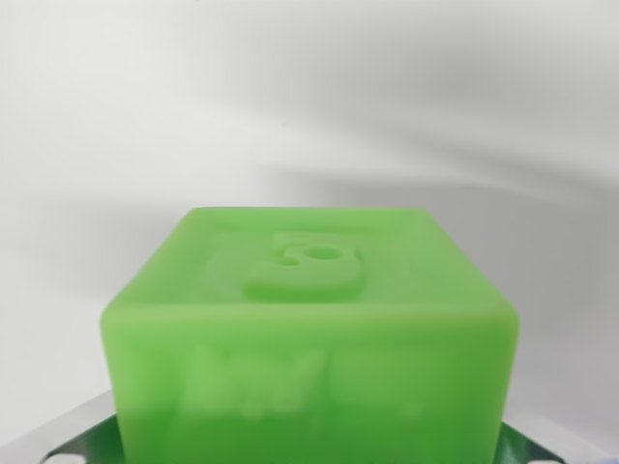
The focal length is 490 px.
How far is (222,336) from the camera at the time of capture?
7.2 centimetres

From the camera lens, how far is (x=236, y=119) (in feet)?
0.563

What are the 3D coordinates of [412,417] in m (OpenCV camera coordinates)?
(0.015, 0.030, 0.080)

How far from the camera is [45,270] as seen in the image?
188mm

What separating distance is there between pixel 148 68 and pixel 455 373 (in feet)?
0.467

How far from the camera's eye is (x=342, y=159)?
17.5 centimetres

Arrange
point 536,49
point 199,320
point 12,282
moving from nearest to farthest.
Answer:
point 199,320
point 536,49
point 12,282

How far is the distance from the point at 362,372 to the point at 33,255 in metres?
0.159

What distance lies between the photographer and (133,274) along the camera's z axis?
188 millimetres

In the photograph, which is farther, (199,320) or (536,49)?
(536,49)

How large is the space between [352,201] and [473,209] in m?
0.045

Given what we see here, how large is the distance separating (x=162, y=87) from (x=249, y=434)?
12.8cm

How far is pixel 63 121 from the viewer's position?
0.563 ft

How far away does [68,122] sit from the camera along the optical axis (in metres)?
0.172

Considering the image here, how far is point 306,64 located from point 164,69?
0.048m

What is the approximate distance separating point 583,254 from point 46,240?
0.659 feet

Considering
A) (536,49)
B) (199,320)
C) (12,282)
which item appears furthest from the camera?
(12,282)

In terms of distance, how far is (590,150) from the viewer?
17.4 centimetres

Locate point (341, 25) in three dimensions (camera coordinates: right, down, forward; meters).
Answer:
(0.008, -0.069, 0.163)

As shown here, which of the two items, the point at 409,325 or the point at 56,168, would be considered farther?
the point at 56,168

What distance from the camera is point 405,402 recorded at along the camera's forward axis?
78mm

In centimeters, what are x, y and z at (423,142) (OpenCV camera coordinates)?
(3.8, -3.2, 17.4)
